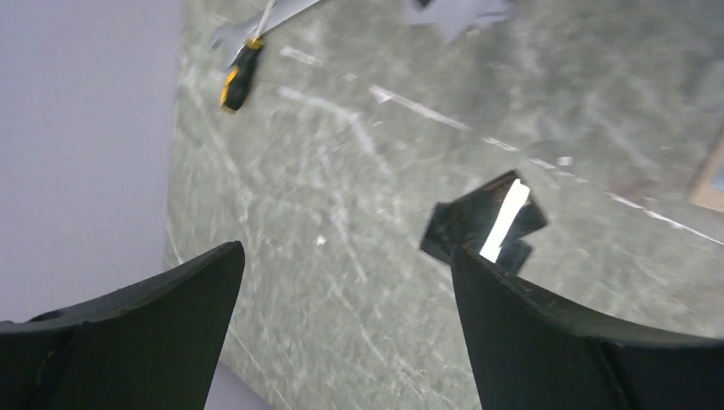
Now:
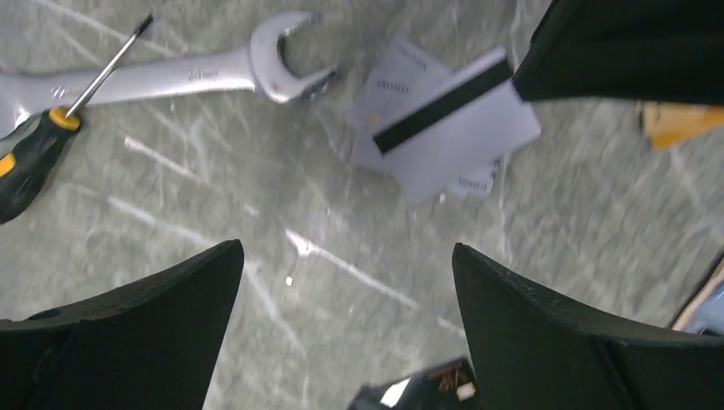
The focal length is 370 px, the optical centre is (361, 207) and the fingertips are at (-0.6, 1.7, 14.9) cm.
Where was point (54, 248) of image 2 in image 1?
[257, 126]
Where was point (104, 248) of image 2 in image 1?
[278, 121]
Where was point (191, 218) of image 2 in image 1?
[320, 90]
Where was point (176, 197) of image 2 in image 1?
[310, 79]
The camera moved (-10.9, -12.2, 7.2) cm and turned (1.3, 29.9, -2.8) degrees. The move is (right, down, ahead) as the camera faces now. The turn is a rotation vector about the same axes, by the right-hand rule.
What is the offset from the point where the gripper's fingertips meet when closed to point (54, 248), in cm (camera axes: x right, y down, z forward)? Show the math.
Match in image 1: (257, 126)
Lens distortion: small
Corrected for the turn = (257, 126) rotated by (-1.3, -29.9, 2.8) degrees = (-8, 94)
Shift in y = 94 - 248 = -154 px
Pixels from centre = 94 - 207 = -113 px
Depth = (focal length × move down - pixels from centre × move ahead) / shift = (370 × (-12.2) - (-113) × 7.2) / (-154) = (-4514 - (-813.6)) / (-154) = -3700.4 / (-154) = 24.0 cm
Right of the camera ≈ -20.2 cm
Down from the camera ≈ 2.7 cm
From the fingertips = (right, down, depth) - fingertips = (-20.2, 2.7, 24.0) - (-0.6, 1.7, 14.9) = (-19.6, 1.0, 9.1) cm
Between the fingers? no
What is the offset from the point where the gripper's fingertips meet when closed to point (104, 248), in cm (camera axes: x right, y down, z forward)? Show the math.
Match in image 1: (278, 121)
Lens distortion: small
Corrected for the turn = (278, 121) rotated by (-1.3, -29.9, 2.8) degrees = (30, 93)
Shift in y = 93 - 248 = -155 px
Pixels from centre = 93 - 207 = -114 px
Depth = (focal length × move down - pixels from centre × move ahead) / shift = (370 × (-12.2) - (-114) × 7.2) / (-155) = (-4514 - (-820.8)) / (-155) = -3693.2 / (-155) = 23.8 cm
Right of the camera ≈ -16.7 cm
Down from the camera ≈ 2.7 cm
From the fingertips = (right, down, depth) - fingertips = (-16.7, 2.7, 23.8) - (-0.6, 1.7, 14.9) = (-16.1, 1.0, 8.9) cm
Between the fingers? no
